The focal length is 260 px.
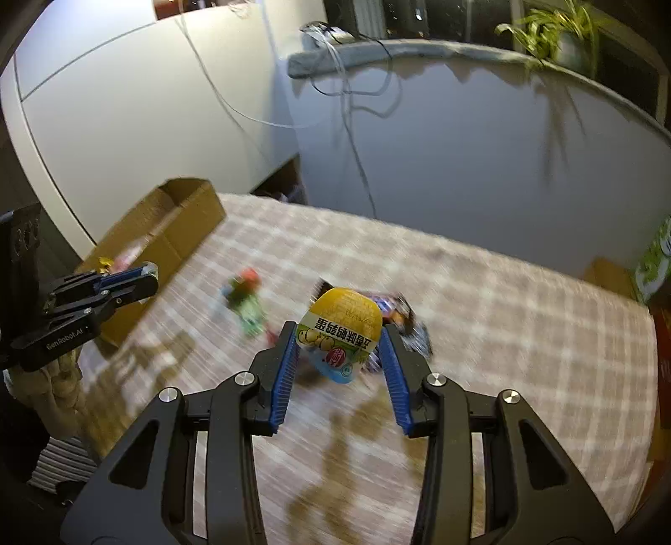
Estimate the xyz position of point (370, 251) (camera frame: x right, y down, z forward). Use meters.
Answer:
(0.034, -0.013, 0.261)

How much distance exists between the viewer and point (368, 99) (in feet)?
1.770

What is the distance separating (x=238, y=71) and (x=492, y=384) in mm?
738

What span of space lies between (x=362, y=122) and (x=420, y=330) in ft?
1.917

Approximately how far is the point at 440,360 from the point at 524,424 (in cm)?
13.0

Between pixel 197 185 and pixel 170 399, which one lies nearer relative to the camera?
pixel 170 399

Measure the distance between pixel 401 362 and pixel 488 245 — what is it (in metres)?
0.698

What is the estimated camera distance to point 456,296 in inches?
8.23

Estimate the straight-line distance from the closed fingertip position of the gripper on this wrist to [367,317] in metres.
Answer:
0.022

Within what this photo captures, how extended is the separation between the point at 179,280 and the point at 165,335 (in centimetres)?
7.9

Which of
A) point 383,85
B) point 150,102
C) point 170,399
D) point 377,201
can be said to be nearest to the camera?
point 170,399

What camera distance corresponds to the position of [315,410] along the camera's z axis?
0.168 meters

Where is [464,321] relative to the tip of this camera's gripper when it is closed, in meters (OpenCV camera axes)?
(0.104, 0.010, 0.063)

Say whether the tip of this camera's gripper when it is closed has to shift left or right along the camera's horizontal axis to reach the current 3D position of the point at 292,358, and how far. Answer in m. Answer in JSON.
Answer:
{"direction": "left", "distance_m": 0.019}

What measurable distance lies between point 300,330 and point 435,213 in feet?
2.156

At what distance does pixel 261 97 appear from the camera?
56.5 centimetres

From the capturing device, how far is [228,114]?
0.507 metres

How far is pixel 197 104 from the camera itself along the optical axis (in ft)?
1.394

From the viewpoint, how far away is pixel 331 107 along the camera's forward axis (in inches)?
23.76

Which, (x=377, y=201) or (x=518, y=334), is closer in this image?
(x=518, y=334)

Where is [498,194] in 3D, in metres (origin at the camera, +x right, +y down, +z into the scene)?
(0.399, -0.173, 0.533)

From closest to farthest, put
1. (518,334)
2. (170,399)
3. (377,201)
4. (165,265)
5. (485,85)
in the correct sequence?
(170,399) → (518,334) → (165,265) → (485,85) → (377,201)

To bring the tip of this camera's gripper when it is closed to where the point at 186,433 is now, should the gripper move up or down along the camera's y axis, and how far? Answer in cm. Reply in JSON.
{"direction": "down", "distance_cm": 1.7}

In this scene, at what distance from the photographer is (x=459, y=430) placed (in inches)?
2.07

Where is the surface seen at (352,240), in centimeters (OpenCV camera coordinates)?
(1.6, -2.6, 27.6)

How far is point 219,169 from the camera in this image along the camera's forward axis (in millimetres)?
549

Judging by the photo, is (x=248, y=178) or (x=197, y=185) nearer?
(x=197, y=185)
